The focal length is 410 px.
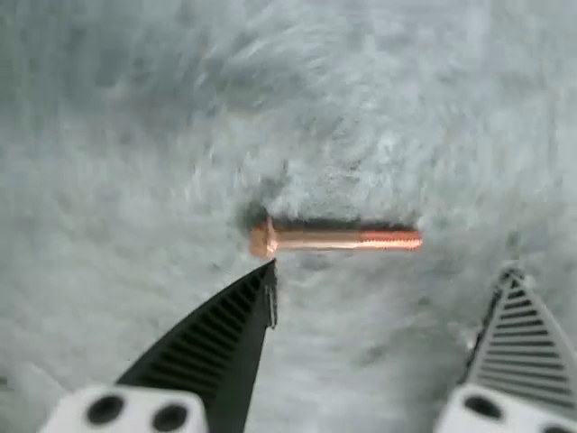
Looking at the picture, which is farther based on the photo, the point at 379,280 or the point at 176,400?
the point at 379,280

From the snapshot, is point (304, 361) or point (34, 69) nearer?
point (34, 69)

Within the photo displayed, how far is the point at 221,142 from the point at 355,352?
12.2 centimetres

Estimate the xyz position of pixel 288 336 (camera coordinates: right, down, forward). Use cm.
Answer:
(0.0, 5.9, 20.3)

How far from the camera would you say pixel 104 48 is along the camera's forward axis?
0.169 m

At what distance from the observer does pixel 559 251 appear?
190mm

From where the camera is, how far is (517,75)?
170 millimetres

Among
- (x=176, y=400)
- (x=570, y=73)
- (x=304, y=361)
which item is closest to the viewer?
(x=176, y=400)

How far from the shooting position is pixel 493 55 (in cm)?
16.8

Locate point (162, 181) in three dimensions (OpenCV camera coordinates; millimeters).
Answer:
(-57, -16, 183)

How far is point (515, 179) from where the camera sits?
181 millimetres

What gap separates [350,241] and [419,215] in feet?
0.111

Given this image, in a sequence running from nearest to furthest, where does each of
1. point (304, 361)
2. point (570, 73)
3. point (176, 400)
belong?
1. point (176, 400)
2. point (570, 73)
3. point (304, 361)

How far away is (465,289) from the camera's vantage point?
19.5 cm

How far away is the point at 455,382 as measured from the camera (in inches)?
8.22

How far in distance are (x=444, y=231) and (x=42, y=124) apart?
0.185m

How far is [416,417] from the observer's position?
0.215 metres

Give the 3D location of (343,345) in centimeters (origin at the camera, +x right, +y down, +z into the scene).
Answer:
(2.8, 6.4, 20.4)

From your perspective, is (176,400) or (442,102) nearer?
(176,400)

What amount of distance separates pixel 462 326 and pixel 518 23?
0.137 m

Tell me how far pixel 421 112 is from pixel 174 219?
4.71 inches

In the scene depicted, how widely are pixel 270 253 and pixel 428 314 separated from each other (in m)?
0.084

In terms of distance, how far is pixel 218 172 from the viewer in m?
0.182
